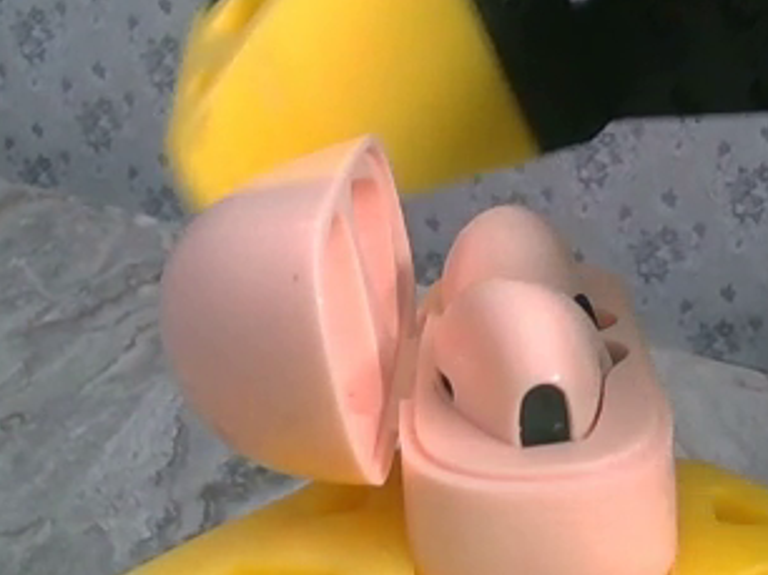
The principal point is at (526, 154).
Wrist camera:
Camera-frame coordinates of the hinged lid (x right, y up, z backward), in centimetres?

(-1.6, -1.2, -6.5)

